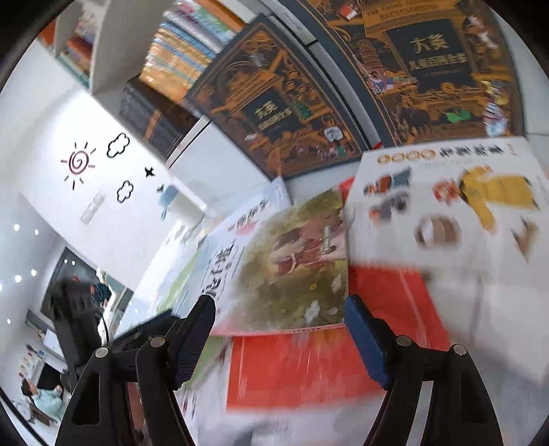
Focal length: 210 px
[request] Please compare the olive book at pixel (295, 267) and the red book at pixel (309, 370) and say which is nearer to the camera.
[reply] The red book, I think.
[request] Which one is closer up, the white book at pixel (446, 206) or the spot at pixel (359, 412)?
[reply] The spot at pixel (359, 412) is the nearer one.
[request] Along the viewing direction, how far away is the spot at pixel (179, 79)?
[reply] The camera is 30.7 centimetres from the spot at pixel (179, 79).
[request] Is the spot at pixel (260, 377) less than 30 centimetres out from the lens? True or false?
[reply] true
[request] Which object, the spot at pixel (374, 199) or the spot at pixel (282, 241), has more distance to the camera?
[reply] That's the spot at pixel (282, 241).
[request] Not the pixel distance, the real one: how far is the olive book at pixel (295, 267) from the white book at pixel (446, 206)?
[reply] Around 13.8 centimetres.
[request] What distance is there between the red book at pixel (309, 370) and the spot at pixel (382, 371)?
[reply] Around 7.3 centimetres.
[request] I want to know how far the spot at pixel (282, 241) is from the spot at pixel (359, 412).
[reply] Looks like 17.1 centimetres.
